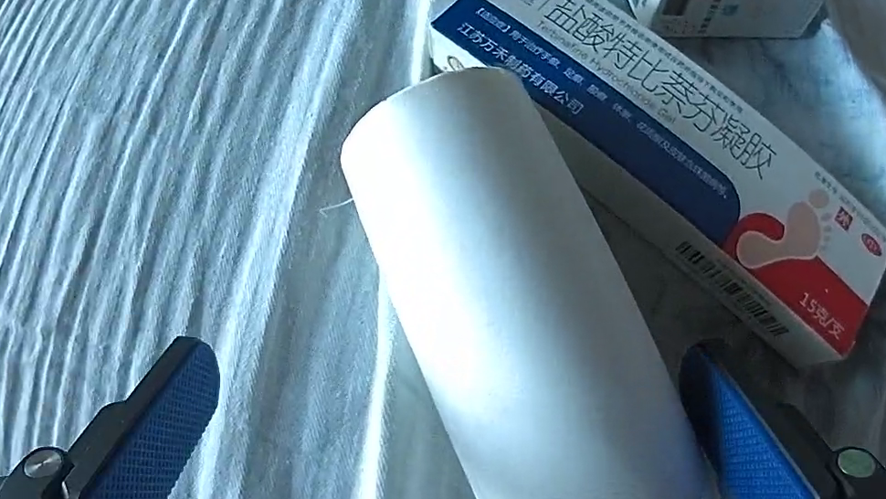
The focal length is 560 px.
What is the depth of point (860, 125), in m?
0.14
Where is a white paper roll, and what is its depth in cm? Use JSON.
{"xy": [540, 360], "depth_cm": 8.9}
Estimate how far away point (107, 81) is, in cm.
16.0
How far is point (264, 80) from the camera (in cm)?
15.7
